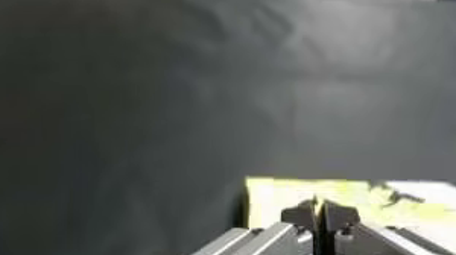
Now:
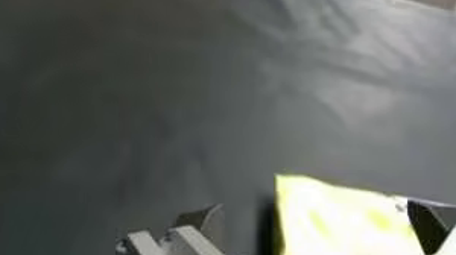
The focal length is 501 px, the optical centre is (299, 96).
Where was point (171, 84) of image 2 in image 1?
[107, 114]
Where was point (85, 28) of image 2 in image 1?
[18, 73]
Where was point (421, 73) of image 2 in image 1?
[353, 61]
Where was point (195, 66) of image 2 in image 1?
[130, 92]
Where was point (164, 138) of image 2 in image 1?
[104, 167]
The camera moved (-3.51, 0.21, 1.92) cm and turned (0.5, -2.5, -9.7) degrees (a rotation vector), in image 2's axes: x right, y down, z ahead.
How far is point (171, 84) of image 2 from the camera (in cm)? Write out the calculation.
Same point in image 1: (107, 114)
Lens distortion: small
Without the rotation = (107, 114) rotated by (-0.5, 2.5, 9.7) degrees = (131, 88)
Disparity in x = 131 - 171 = -40 px
Pixels from centre = 131 - 299 = -168 px
Depth = (focal length × move right - pixels from centre × move ahead) / disparity = (501 × (-3.51) - (-168) × 1.92) / (-40) = (-1758.51 - (-322.56)) / (-40) = -1435.95 / (-40) = 35.9 cm
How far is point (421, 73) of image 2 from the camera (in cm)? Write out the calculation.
Same point in image 1: (353, 61)
Lens distortion: small
Without the rotation = (353, 61) rotated by (-0.5, 2.5, 9.7) degrees = (380, 77)
Disparity in x = 380 - 421 = -41 px
Pixels from centre = 380 - 299 = 81 px
Depth = (focal length × move right - pixels from centre × move ahead) / disparity = (501 × (-3.51) - 81 × 1.92) / (-41) = (-1758.51 - 155.52) / (-41) = -1914.03 / (-41) = 46.7 cm
